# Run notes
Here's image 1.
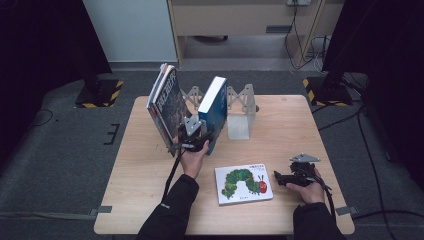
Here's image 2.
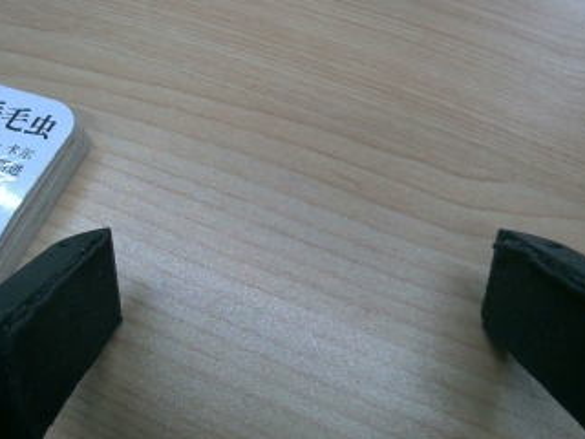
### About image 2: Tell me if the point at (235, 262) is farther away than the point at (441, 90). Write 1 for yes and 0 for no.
0

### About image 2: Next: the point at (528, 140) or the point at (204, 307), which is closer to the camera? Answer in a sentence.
The closer one is the point at (204, 307).

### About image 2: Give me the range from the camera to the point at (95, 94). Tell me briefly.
Somewhere near 12.5 centimetres.

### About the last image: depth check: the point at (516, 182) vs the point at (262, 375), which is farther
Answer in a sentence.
That's the point at (516, 182).

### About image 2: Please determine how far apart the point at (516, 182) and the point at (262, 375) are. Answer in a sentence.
My estimate is 9.0 centimetres.

